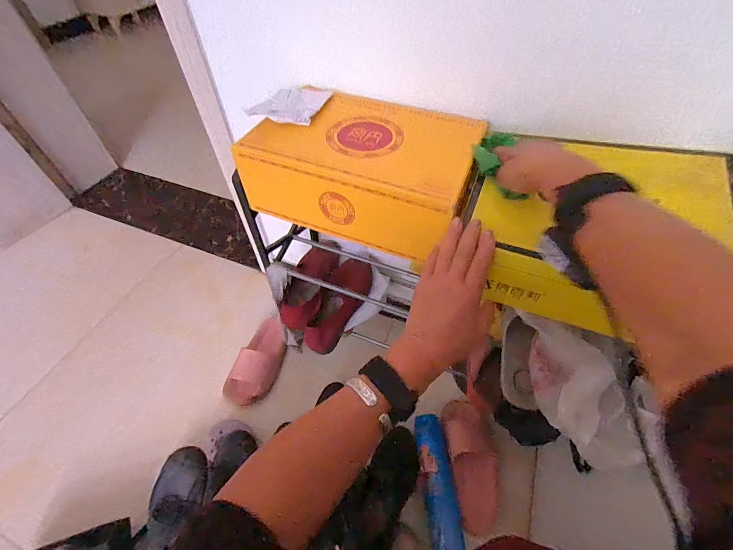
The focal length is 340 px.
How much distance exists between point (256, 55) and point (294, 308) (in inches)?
20.53

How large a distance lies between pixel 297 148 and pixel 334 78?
436 millimetres

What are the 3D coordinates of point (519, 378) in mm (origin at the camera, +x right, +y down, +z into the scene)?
(239, 161, 534)

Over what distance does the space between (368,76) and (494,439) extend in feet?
2.904

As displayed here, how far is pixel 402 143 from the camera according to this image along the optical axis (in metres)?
0.476

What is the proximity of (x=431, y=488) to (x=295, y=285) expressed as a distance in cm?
51.0

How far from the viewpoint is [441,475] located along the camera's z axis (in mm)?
727

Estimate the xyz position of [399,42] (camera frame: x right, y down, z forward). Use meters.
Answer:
(0.075, -0.527, 0.773)

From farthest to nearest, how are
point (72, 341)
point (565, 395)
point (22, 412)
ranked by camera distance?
point (72, 341) → point (22, 412) → point (565, 395)

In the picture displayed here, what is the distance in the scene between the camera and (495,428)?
2.566 feet

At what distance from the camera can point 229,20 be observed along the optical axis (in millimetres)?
624

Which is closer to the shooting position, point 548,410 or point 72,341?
point 548,410

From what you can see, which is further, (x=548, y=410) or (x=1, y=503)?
(x=1, y=503)

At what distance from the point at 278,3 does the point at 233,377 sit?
0.826 meters

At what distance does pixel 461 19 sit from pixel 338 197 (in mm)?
575

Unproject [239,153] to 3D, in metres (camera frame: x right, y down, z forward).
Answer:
(-0.172, -0.165, 0.463)

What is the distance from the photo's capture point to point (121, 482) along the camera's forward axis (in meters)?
0.778

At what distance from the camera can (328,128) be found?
48.8cm

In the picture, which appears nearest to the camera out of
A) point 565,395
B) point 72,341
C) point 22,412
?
point 565,395

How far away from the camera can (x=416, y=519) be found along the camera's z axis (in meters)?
0.684

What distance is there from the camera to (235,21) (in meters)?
0.632

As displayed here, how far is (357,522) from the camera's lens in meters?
0.684
